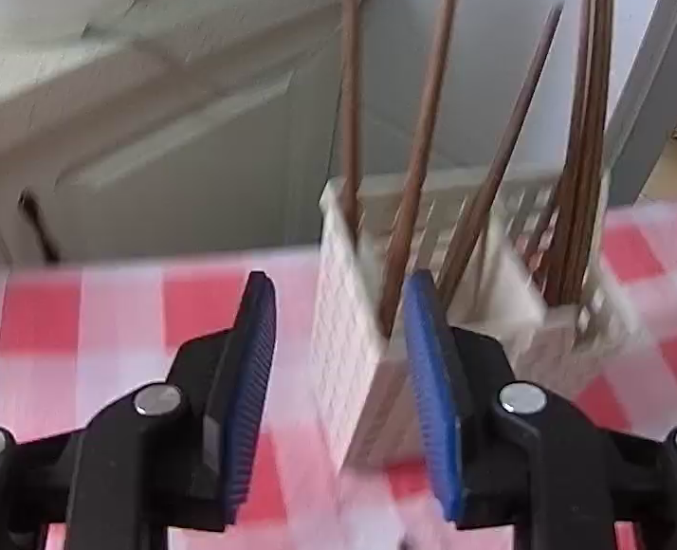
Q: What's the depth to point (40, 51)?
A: 37.9 cm
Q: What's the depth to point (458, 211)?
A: 27.5 cm
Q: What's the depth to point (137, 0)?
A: 44.0 cm
